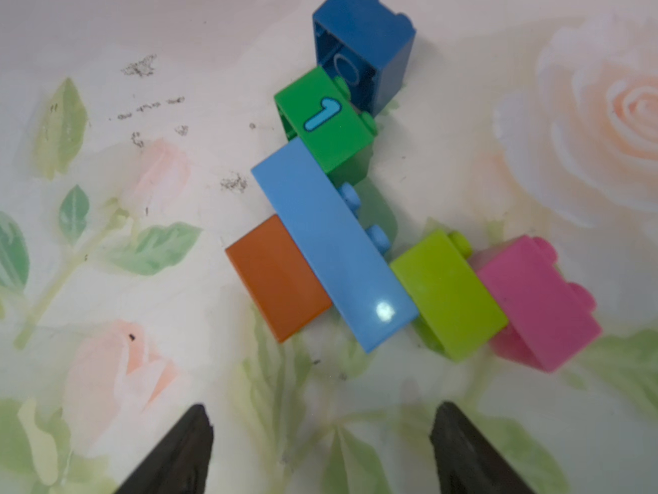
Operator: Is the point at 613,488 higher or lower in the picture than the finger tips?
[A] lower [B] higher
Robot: [A] lower
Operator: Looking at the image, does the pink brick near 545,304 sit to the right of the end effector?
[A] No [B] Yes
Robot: [B] Yes
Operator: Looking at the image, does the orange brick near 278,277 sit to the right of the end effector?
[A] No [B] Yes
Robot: [A] No
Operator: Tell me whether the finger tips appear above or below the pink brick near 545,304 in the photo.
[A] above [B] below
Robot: [B] below
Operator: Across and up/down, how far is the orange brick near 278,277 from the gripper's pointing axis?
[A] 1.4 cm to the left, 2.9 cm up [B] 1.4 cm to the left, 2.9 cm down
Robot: [A] 1.4 cm to the left, 2.9 cm up
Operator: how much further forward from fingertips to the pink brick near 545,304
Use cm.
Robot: 1.3 cm
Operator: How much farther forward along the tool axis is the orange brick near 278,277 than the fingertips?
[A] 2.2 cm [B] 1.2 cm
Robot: [A] 2.2 cm
